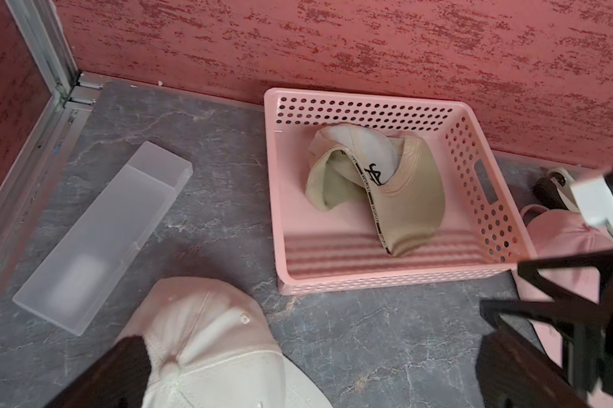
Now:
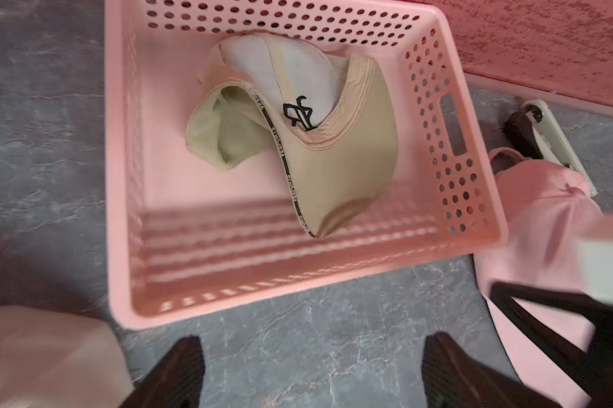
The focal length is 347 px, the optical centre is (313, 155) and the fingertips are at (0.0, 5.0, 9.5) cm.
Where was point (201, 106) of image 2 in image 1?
[317, 164]
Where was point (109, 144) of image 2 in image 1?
[271, 187]
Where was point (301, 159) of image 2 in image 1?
[379, 200]
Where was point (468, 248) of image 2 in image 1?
[504, 263]
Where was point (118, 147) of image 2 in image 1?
[276, 185]
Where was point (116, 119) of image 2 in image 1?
[274, 173]
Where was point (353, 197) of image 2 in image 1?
[414, 231]
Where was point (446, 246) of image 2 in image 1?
[487, 263]
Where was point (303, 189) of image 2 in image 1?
[382, 219]
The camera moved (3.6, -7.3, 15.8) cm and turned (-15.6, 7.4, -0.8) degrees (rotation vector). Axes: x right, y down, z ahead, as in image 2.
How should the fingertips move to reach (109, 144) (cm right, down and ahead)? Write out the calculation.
Match in image 1: (271, 187)
Lens distortion: small
Corrected for the turn = (271, 187) rotated by (15.6, -7.4, 0.8) degrees = (224, 90)
Parallax in x = 224 - 109 = 115 px
Pixels from centre = 224 - 313 = -89 px
Depth = (focal length * move right - pixels from centre * move ahead) / parallax = (347 * 3.6 - (-89) * 15.8) / 115 = (1249.2 - (-1406.2)) / 115 = 2655.4 / 115 = 23.1 cm
Right of the camera = (x - centre x) * depth / focal length = (109 - 313) * 23.1 / 347 = -13.6 cm
Down from the camera = (y - centre y) * depth / focal length = (144 - 155) * 23.1 / 347 = -0.7 cm
From the fingertips = (right, down, depth) - fingertips = (-13.6, -0.7, 23.1) - (0.0, 5.0, 9.5) = (-13.6, -5.7, 13.6) cm
Would the fingertips close on that exact spot? no
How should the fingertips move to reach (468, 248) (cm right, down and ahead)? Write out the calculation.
Match in image 1: (504, 263)
Lens distortion: small
Corrected for the turn = (504, 263) rotated by (15.6, -7.4, 0.8) degrees = (442, 164)
Parallax in y = 164 - 248 = -84 px
Pixels from centre = 164 - 155 = 9 px
Depth = (focal length * move down - pixels from centre * move ahead) / parallax = (347 * (-7.3) - 9 * 15.8) / (-84) = (-2533.1 - 142.2) / (-84) = -2675.3 / (-84) = 31.8 cm
Right of the camera ~ 14.2 cm
Down from the camera ~ 8.0 cm
From the fingertips = (right, down, depth) - fingertips = (14.2, 8.0, 31.8) - (0.0, 5.0, 9.5) = (14.2, 3.0, 22.3) cm
Would the fingertips close on that exact spot? no
